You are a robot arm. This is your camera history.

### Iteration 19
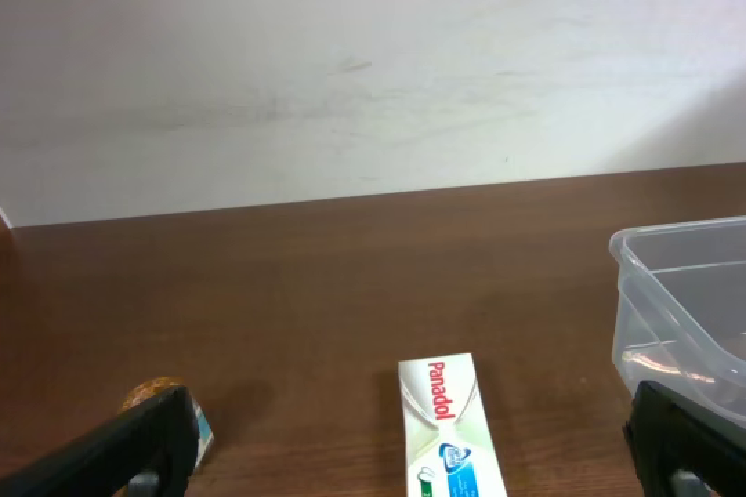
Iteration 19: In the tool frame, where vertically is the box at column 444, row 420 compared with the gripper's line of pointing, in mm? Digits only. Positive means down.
129

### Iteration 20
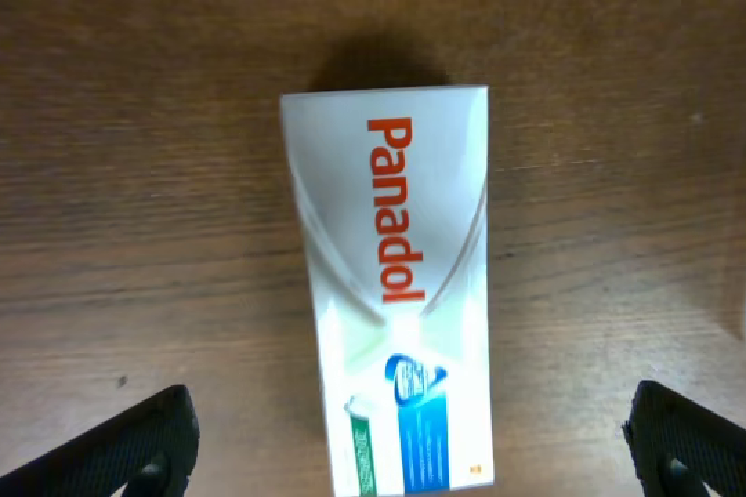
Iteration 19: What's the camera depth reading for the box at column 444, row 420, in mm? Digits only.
257

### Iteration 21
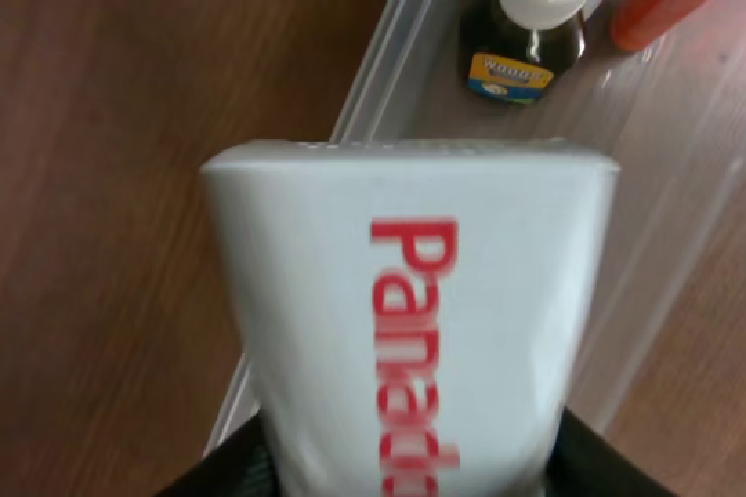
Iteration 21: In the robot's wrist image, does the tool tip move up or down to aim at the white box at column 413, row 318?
up

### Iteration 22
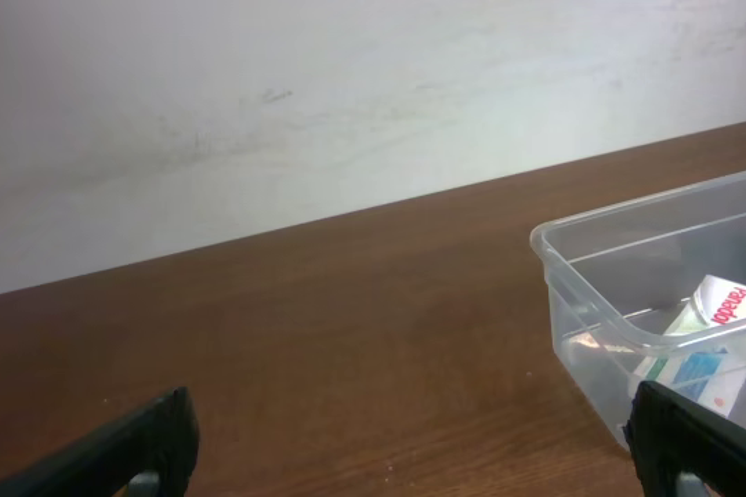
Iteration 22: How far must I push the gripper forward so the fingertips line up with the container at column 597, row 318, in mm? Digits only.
121
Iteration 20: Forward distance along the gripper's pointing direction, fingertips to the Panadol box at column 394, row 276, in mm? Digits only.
33
